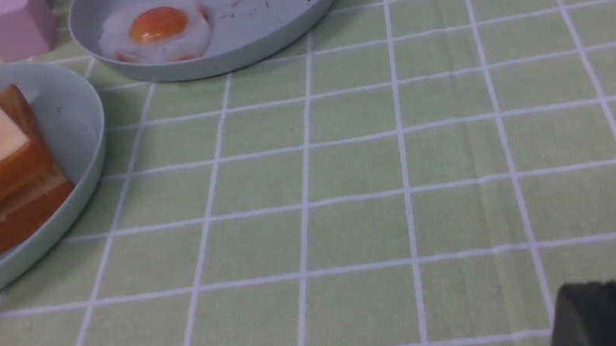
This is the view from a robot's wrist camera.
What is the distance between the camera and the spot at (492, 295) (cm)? 29.4 centimeters
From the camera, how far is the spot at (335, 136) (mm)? 383 millimeters
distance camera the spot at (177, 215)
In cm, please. 36.3 centimeters
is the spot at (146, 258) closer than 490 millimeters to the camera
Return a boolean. True
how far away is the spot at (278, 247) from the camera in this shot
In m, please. 0.335 meters
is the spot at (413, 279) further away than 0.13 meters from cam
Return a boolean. True
